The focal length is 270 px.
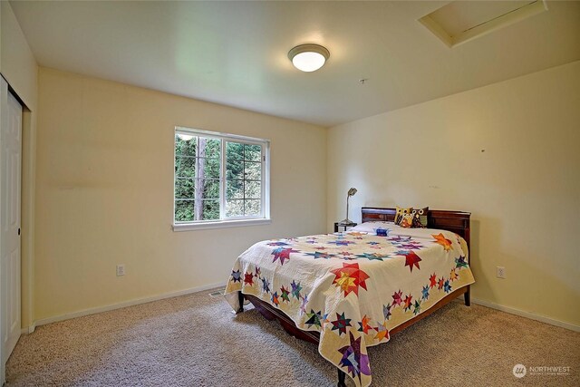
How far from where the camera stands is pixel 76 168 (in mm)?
2602

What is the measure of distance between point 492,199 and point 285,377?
269 cm

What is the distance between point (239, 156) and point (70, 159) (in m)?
1.86

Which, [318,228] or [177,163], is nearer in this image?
[177,163]

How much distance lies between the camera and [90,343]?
6.91 feet

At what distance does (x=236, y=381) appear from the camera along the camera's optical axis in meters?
1.68

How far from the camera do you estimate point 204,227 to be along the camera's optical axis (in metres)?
3.36

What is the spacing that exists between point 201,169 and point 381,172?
2.48 metres

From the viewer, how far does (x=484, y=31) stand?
1.97m

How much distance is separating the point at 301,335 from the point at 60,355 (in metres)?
1.75

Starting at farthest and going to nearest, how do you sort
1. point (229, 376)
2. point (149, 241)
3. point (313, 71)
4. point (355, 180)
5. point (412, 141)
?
point (355, 180) → point (412, 141) → point (149, 241) → point (313, 71) → point (229, 376)

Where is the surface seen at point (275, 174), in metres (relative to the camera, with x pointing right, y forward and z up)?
(-0.22, 4.02, 0.28)

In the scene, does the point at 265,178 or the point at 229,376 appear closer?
the point at 229,376

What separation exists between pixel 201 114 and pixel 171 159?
69 cm

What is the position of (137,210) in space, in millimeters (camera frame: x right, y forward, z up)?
(-1651, 2914, -186)

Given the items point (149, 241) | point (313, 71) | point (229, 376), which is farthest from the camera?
point (149, 241)

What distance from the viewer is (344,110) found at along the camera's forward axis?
12.2 feet

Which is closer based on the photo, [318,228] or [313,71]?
[313,71]

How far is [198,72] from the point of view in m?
2.57

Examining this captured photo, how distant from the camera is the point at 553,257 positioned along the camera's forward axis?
247 cm

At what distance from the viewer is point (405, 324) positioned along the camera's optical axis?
202 centimetres

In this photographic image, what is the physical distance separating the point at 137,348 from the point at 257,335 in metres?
0.91

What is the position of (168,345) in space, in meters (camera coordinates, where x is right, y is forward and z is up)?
(-0.94, 2.08, -1.18)
